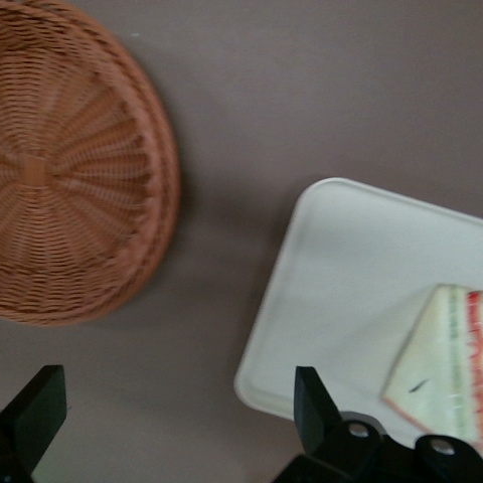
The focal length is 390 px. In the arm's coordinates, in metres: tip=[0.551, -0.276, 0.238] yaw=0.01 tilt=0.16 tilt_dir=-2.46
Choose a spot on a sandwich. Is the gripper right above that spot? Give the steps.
Sandwich: at (450, 367)
Spot straight below the gripper: (228, 236)
Error right in the image ≈ 0.224 m
Error up in the image ≈ -0.127 m
Image right, in the arm's axes = (cos(yaw), sin(yaw)) = (cos(0.01), sin(0.01)) = (1.000, 0.010)
Image up, in the arm's axes = (-sin(yaw), cos(yaw)) = (-0.010, 1.000)
Move = error right * image right + error up * image up = 0.224 * (1.000, 0.010) + (-0.127) * (-0.010, 1.000) = (0.225, -0.125) m
New position = tip + move = (0.551, -0.276) + (0.225, -0.125) = (0.776, -0.401) m
Distance to move = sqrt(0.225^2 + (-0.125)^2) = 0.257 m
Lined up (within 0.02 m)? 0.257 >= 0.02, so no
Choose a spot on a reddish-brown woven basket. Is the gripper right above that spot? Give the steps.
Reddish-brown woven basket: at (28, 171)
Spot straight below the gripper: (228, 236)
Error right in the image ≈ -0.196 m
Error up in the image ≈ 0.066 m
Image right, in the arm's axes = (cos(yaw), sin(yaw)) = (cos(0.01), sin(0.01)) = (1.000, 0.010)
Image up, in the arm's axes = (-sin(yaw), cos(yaw)) = (-0.010, 1.000)
Move = error right * image right + error up * image up = -0.196 * (1.000, 0.010) + 0.066 * (-0.010, 1.000) = (-0.197, 0.064) m
New position = tip + move = (0.551, -0.276) + (-0.197, 0.064) = (0.354, -0.212) m
Distance to move = sqrt((-0.197)^2 + 0.064^2) = 0.207 m
Lined up (within 0.02 m)? 0.207 >= 0.02, so no
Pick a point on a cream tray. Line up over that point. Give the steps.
Cream tray: at (351, 273)
Spot straight below the gripper: (228, 236)
Error right in the image ≈ 0.122 m
Error up in the image ≈ -0.034 m
Image right, in the arm's axes = (cos(yaw), sin(yaw)) = (cos(0.01), sin(0.01)) = (1.000, 0.010)
Image up, in the arm's axes = (-sin(yaw), cos(yaw)) = (-0.010, 1.000)
Move = error right * image right + error up * image up = 0.122 * (1.000, 0.010) + (-0.034) * (-0.010, 1.000) = (0.122, -0.033) m
New position = tip + move = (0.551, -0.276) + (0.122, -0.033) = (0.673, -0.309) m
Distance to move = sqrt(0.122^2 + (-0.033)^2) = 0.126 m
Lined up already (within 0.02 m)? 0.126 >= 0.02, so no
